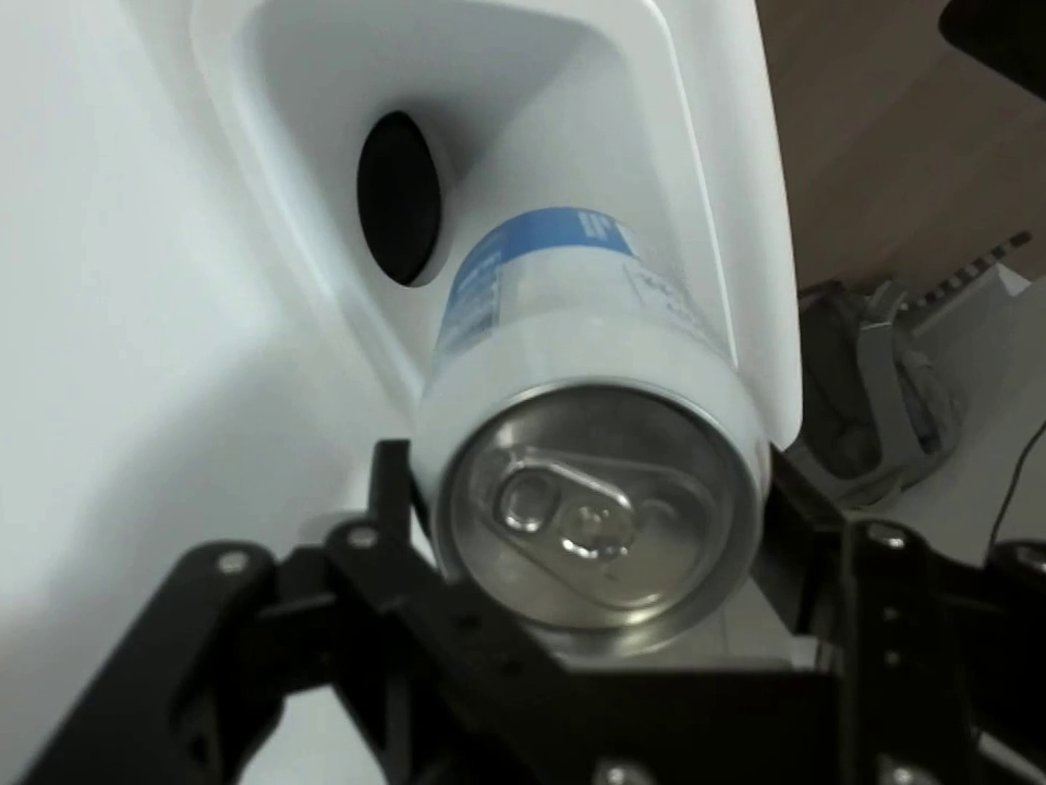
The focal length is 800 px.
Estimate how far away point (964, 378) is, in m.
1.635
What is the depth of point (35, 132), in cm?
19.0
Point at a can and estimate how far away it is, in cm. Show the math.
Pixel: (594, 450)
Edges: (431, 510), (730, 360)
Apparent span = √((730 − 431)² + (510 − 360)²) = 335 px
Physical span ≈ 6.1 cm
Distance = focal length × physical span ÷ apparent span = 800 × 6.1 ÷ 335 = 14.6 cm
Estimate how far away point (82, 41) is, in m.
0.200
